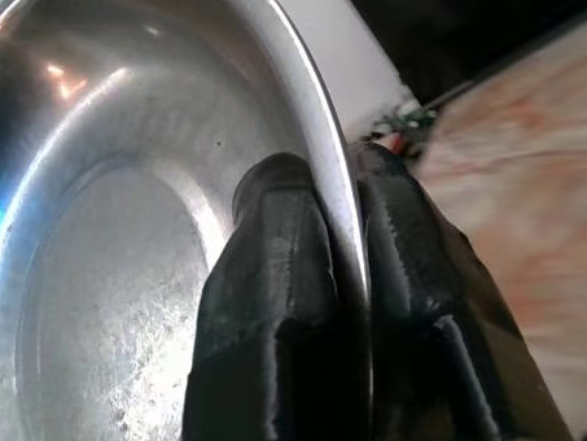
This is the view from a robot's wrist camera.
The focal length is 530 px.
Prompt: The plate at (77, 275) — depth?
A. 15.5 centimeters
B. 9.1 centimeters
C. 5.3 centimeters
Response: A. 15.5 centimeters

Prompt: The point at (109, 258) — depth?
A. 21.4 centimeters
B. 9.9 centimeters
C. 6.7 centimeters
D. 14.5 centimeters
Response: D. 14.5 centimeters

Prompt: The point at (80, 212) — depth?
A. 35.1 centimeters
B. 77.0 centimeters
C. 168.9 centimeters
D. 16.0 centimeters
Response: D. 16.0 centimeters

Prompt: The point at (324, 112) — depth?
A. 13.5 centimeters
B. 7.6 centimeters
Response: B. 7.6 centimeters

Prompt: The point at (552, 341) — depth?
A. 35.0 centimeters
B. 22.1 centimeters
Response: A. 35.0 centimeters

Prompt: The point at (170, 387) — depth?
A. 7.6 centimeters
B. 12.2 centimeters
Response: B. 12.2 centimeters

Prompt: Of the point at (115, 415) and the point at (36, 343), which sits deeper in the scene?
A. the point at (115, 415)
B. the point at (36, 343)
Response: B. the point at (36, 343)

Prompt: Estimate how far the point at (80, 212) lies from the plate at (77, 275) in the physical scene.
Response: 2.0 centimeters

